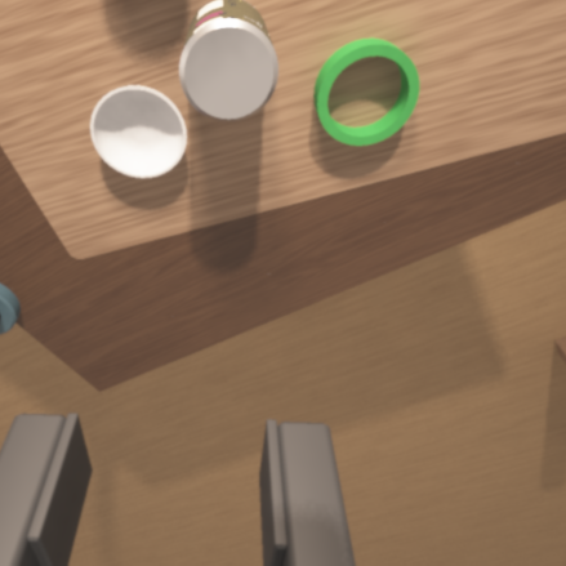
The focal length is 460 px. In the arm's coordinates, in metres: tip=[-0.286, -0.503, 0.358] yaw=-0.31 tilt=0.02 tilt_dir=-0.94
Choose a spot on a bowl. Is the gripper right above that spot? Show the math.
Bowl: pixel (138, 132)
Where the gripper would land: (207, 81)
Error right in the image ~ -0.074 m
Error up in the image ~ -0.085 m
Image right, in the arm's axes = (cos(yaw), sin(yaw)) = (cos(-0.31), sin(-0.31)) = (0.952, -0.305)
Image up, in the arm's axes = (-sin(yaw), cos(yaw)) = (0.305, 0.952)
Move = error right * image right + error up * image up = -0.074 * (0.952, -0.305) + (-0.085) * (0.305, 0.952) = (-0.096, -0.058) m
Goal = tip + move = (-0.286, -0.503) + (-0.096, -0.058) = (-0.382, -0.561) m
Length of the move = sqrt((-0.096)**2 + (-0.058)**2) = 0.112 m
Lined up (within 0.02 m)? 0.112 >= 0.02, so no
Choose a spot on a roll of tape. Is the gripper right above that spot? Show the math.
Roll of tape: pixel (395, 112)
Where the gripper would land: (207, 81)
Error right in the image ~ 0.183 m
Error up in the image ~ -0.055 m
Image right, in the arm's axes = (cos(yaw), sin(yaw)) = (cos(-0.31), sin(-0.31)) = (0.952, -0.305)
Image up, in the arm's axes = (-sin(yaw), cos(yaw)) = (0.305, 0.952)
Move = error right * image right + error up * image up = 0.183 * (0.952, -0.305) + (-0.055) * (0.305, 0.952) = (0.157, -0.108) m
Goal = tip + move = (-0.286, -0.503) + (0.157, -0.108) = (-0.129, -0.611) m
Length of the move = sqrt(0.157**2 + (-0.108)**2) = 0.191 m
Lined up (within 0.02 m)? 0.191 >= 0.02, so no
